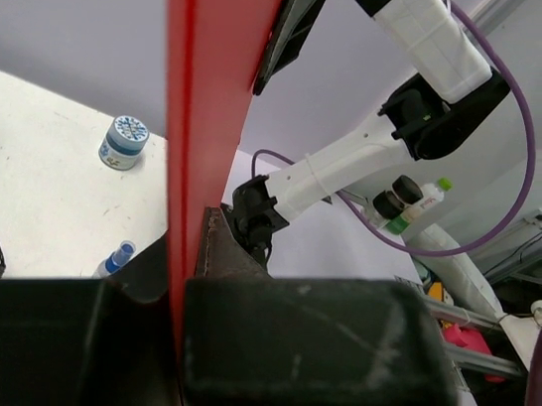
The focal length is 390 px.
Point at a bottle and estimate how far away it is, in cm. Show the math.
Pixel: (433, 192)
Edge pixels: (387, 228), (448, 181)
Span in pixels = sqrt((448 - 387)^2 + (228 - 181)^2) = 77 px
Real span ≈ 18.1 cm
Depth = focal length * real span / span in pixels = 390 * 18.1 / 77 = 91.7 cm
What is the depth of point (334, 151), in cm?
53.7
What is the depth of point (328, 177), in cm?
53.2
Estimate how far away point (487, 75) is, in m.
0.423
